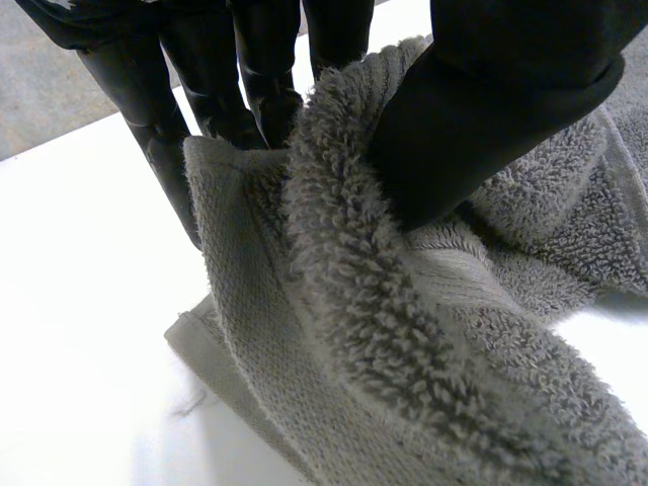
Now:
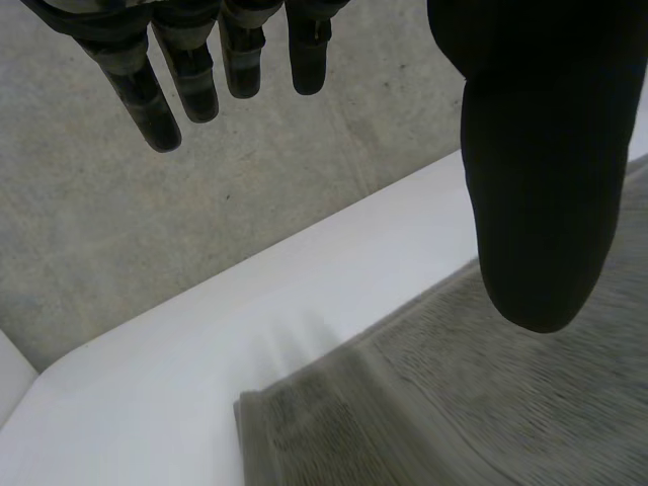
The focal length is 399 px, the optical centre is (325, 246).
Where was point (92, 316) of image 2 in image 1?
[17, 128]
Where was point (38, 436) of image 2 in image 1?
out of view
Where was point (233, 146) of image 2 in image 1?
out of view
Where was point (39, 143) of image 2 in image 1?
out of view
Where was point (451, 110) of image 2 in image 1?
out of view
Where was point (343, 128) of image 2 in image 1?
out of view
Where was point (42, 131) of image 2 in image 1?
out of view
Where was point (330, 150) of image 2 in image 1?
out of view
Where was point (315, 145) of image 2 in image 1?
out of view
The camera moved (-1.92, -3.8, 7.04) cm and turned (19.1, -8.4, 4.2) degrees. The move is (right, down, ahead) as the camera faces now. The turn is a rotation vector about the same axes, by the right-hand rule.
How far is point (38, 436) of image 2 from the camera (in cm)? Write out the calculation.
In image 1: out of view, so can't triangulate
Depth by eye ≈ 38.3 cm
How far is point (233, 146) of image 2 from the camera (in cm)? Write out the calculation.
In image 1: out of view, so can't triangulate
Depth by eye ≈ 59.4 cm
